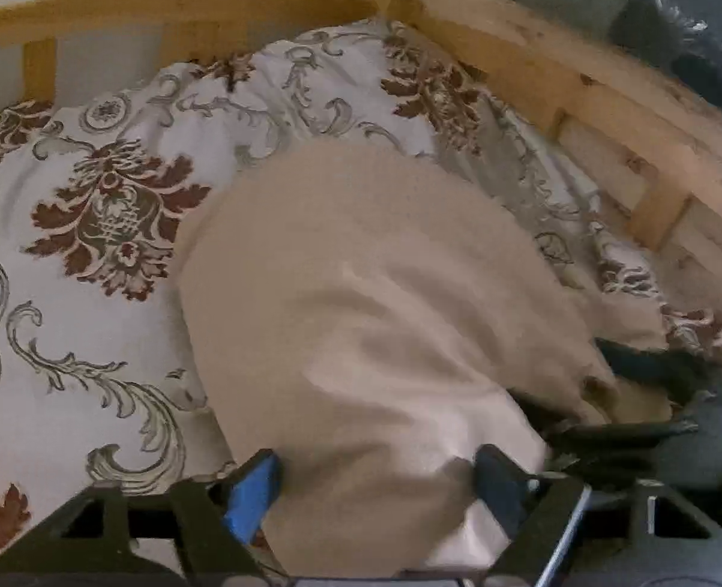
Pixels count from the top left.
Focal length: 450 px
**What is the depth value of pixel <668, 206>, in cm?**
39.7

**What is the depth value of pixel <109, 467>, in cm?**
19.4

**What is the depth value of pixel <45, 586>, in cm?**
4.4

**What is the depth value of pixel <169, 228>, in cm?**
33.2

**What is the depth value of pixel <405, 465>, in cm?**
12.7

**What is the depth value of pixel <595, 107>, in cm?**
43.8

